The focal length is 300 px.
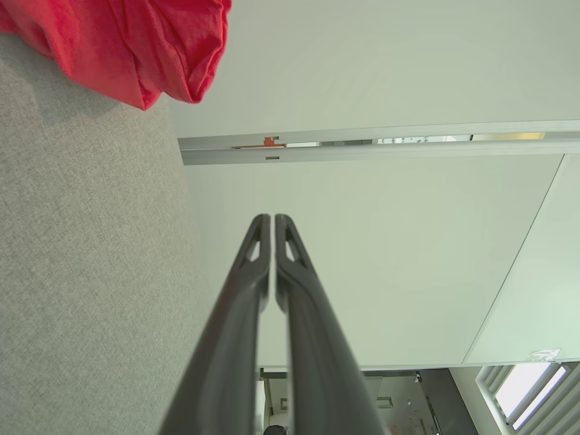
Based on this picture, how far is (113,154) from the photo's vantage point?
232 millimetres

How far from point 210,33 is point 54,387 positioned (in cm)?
23.2

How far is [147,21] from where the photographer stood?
148 mm

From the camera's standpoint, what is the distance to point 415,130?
715 mm

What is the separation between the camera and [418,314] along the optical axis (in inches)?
43.22

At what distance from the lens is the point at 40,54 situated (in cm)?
15.7

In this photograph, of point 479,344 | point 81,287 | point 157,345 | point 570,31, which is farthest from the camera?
point 479,344

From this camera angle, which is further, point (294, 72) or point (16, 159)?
point (294, 72)

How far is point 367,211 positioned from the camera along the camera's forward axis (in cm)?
84.6

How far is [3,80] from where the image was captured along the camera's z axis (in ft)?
0.442

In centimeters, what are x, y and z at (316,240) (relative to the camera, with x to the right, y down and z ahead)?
(7.8, 7.0, 90.2)

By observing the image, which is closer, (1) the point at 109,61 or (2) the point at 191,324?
(1) the point at 109,61

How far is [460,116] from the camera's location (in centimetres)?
70.1

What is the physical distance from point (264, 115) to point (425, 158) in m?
0.415

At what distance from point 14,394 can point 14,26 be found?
19.7 cm

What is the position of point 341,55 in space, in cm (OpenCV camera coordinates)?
(11.0, -34.3, 62.3)

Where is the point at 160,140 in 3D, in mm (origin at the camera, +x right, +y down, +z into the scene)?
(-150, -89, 326)

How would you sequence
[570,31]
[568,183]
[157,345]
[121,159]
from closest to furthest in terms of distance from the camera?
1. [121,159]
2. [157,345]
3. [570,31]
4. [568,183]

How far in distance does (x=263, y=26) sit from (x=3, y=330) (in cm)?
64.3

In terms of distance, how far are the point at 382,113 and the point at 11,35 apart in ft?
2.228

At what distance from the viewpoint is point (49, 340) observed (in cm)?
16.6

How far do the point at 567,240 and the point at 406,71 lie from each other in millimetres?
740
